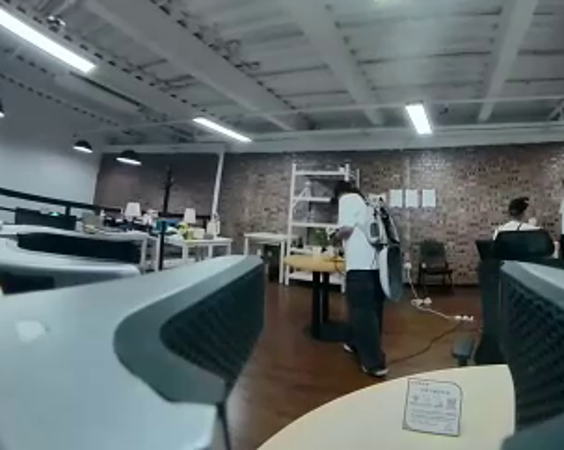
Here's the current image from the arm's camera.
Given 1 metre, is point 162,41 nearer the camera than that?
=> no
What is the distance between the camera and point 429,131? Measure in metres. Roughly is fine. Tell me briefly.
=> The camera sees point 429,131 at a depth of 3.2 metres.
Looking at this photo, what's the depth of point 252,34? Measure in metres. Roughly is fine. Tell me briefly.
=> The depth at point 252,34 is 2.5 metres.
